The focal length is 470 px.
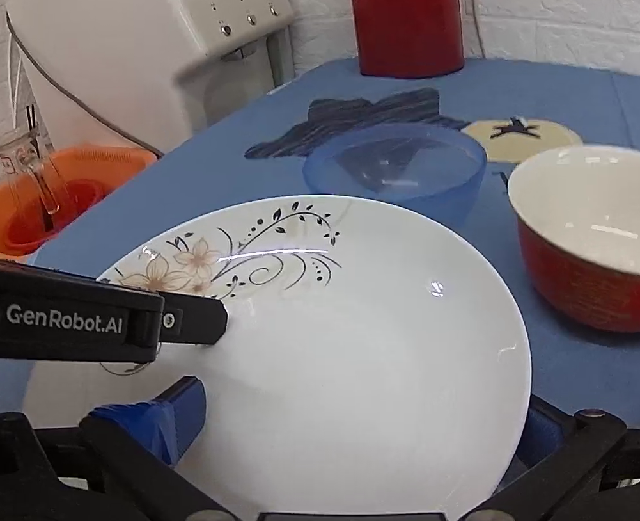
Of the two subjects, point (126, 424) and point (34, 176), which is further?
point (34, 176)

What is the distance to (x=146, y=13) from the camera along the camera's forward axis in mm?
514

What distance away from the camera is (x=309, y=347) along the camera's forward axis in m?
0.162

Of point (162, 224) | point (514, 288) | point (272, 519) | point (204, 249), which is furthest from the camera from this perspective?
point (162, 224)

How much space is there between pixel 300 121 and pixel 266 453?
1.224 feet

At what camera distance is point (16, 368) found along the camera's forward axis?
0.232 m

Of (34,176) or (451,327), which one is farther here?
(34,176)

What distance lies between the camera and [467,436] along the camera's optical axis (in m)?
0.118

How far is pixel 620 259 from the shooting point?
0.677ft

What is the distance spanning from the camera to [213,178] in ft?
1.244

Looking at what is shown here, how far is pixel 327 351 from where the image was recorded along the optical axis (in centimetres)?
16.0

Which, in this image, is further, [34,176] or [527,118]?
[34,176]

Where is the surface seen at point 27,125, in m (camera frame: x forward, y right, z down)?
(0.604, -0.445, -0.203)

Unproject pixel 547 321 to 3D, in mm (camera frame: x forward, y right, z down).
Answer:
(198, 103, 28)

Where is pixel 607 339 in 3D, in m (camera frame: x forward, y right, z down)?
(0.182, 0.127, 0.035)

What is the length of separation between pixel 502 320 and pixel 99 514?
0.113m

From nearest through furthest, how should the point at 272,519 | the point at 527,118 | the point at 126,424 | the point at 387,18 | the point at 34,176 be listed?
1. the point at 272,519
2. the point at 126,424
3. the point at 527,118
4. the point at 387,18
5. the point at 34,176

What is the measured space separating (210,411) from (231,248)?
64 mm

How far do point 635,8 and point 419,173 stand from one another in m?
0.439

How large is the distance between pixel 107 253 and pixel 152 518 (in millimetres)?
288

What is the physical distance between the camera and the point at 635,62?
479 mm

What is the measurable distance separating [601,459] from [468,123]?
0.371 metres

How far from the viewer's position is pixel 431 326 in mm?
150
